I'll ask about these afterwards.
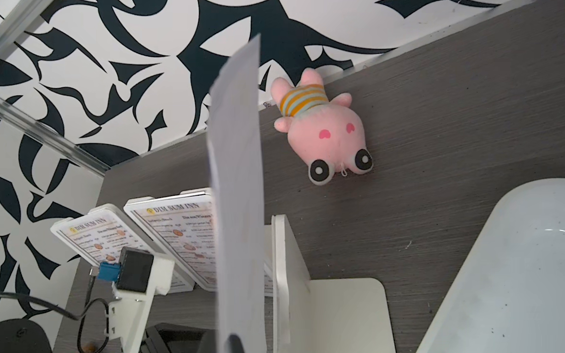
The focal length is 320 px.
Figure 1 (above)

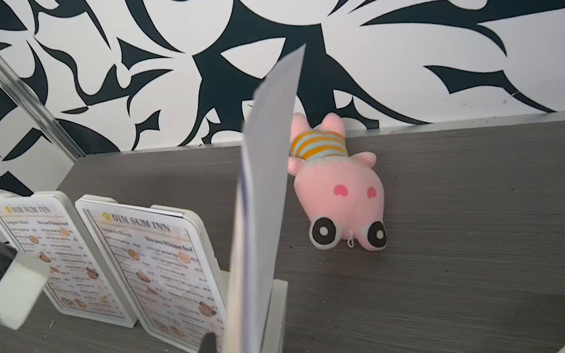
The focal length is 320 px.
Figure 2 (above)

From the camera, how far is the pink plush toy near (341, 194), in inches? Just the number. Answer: 15.7
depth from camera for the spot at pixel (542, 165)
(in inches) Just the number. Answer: 17.8
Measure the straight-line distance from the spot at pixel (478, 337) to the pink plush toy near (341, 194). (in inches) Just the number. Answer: 7.0
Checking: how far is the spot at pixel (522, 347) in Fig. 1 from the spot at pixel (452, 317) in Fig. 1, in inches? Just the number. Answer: 2.8
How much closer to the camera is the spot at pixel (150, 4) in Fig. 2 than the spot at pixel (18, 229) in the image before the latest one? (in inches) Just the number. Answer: 8.2
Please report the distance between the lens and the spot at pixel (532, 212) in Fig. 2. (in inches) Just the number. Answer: 16.4
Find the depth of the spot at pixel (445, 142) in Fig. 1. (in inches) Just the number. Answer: 18.9
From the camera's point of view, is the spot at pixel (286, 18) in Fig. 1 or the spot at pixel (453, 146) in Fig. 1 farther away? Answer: spot at pixel (286, 18) in Fig. 1
